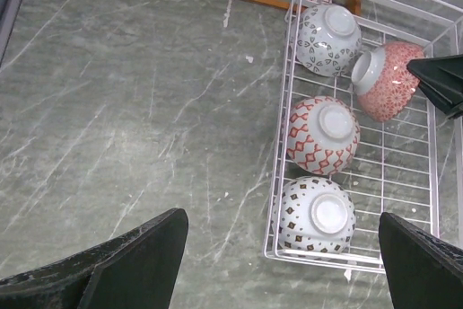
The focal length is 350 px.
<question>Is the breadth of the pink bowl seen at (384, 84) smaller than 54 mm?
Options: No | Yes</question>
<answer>No</answer>
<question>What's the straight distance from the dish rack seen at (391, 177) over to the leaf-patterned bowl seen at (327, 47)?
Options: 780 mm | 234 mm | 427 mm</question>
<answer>234 mm</answer>
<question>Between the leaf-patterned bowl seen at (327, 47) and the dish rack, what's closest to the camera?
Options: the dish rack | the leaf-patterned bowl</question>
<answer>the leaf-patterned bowl</answer>
